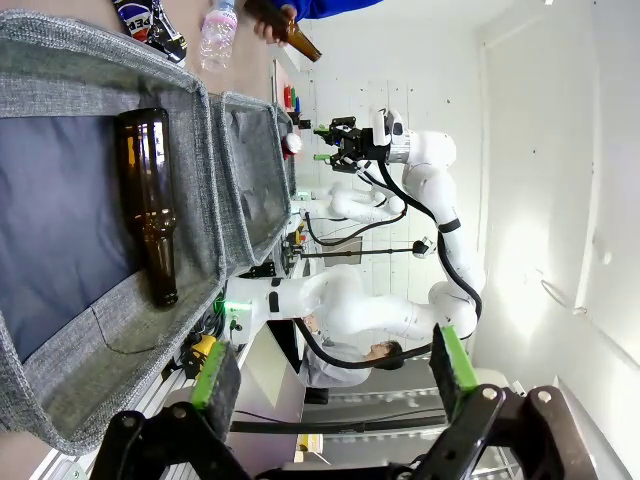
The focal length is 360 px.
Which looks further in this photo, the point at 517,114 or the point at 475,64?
the point at 475,64

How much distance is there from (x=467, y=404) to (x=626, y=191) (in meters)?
2.16

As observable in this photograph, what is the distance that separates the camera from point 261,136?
2.159ft

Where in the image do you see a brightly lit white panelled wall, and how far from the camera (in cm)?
(345, 60), 314.5 cm

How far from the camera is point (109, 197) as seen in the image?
289mm

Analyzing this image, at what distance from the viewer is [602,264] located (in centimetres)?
172.4

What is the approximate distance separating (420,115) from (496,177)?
3.047 ft

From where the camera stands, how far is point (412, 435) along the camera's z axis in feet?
9.46

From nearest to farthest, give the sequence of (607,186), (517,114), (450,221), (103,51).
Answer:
1. (103,51)
2. (450,221)
3. (607,186)
4. (517,114)

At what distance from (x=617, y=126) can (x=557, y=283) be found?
1218 millimetres

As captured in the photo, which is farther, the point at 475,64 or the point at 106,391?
the point at 475,64

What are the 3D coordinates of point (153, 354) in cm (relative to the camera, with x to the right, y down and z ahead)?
(-12.9, 8.5, 25.3)

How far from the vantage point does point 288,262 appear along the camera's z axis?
7.316 feet

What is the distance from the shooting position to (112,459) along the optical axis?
0.07 m

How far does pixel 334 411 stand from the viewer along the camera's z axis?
3.31 meters

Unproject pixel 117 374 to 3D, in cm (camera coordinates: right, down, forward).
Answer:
(-14.9, 9.5, 22.6)

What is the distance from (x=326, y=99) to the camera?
3291 millimetres

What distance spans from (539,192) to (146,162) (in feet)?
9.14
